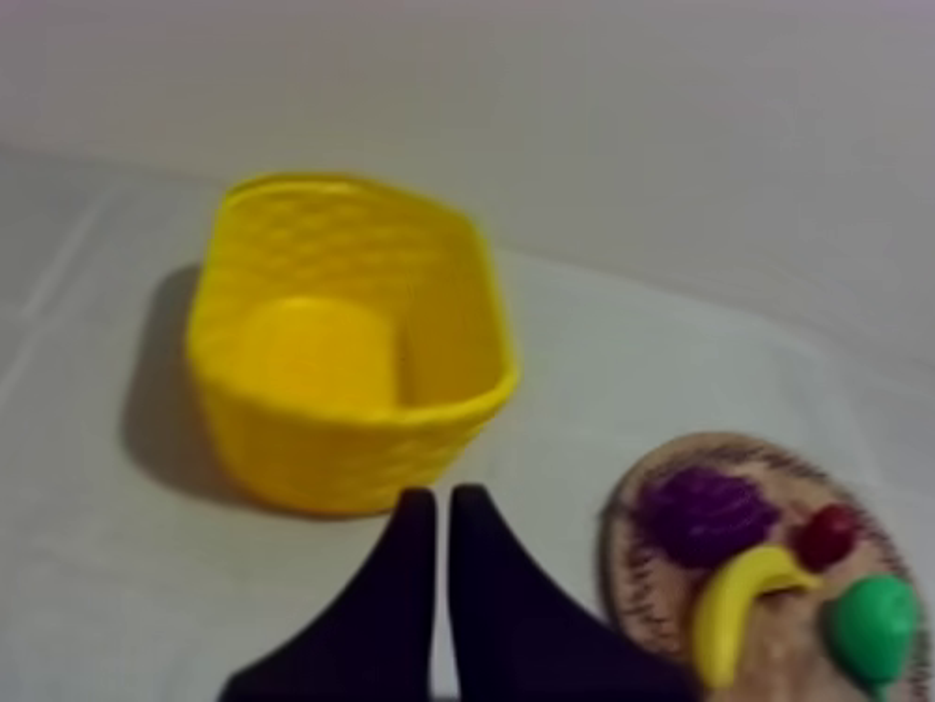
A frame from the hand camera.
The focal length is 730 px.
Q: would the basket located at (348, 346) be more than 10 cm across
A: yes
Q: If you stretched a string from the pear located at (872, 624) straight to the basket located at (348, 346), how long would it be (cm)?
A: 45.9 cm
